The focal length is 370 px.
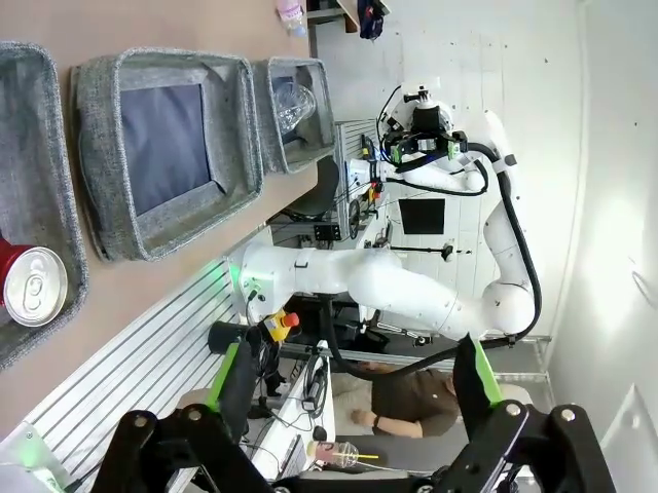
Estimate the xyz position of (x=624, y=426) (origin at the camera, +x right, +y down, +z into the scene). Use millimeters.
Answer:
(1936, 1152, 1712)

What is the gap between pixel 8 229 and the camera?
9.58 inches

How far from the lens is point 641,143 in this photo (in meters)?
1.75

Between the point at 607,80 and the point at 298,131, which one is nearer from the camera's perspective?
the point at 298,131

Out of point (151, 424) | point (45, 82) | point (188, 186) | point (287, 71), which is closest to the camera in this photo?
point (151, 424)

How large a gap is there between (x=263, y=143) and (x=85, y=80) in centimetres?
37.6

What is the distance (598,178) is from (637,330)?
1310 mm

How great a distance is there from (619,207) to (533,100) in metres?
1.22

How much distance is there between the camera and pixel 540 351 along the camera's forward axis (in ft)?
11.42

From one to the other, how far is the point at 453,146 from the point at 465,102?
2756 mm

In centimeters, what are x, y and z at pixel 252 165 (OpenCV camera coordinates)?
(-12.4, -13.6, 56.6)

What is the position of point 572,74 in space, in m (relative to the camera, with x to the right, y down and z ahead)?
(2.087, -1.548, 2.500)

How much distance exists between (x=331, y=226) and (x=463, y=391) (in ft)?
6.32

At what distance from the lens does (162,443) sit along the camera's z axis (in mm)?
84

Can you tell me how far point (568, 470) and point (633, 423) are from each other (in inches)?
103.14

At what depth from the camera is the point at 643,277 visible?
177.5cm

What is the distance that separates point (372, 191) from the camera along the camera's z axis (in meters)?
2.25

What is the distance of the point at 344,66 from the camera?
318.7 cm

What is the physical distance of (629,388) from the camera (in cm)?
174.7

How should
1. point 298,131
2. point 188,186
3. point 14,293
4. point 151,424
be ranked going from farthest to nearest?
point 298,131 > point 188,186 > point 14,293 > point 151,424

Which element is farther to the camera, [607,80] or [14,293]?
[607,80]

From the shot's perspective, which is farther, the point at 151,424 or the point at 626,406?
the point at 626,406

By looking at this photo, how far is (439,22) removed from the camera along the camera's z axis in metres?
2.73
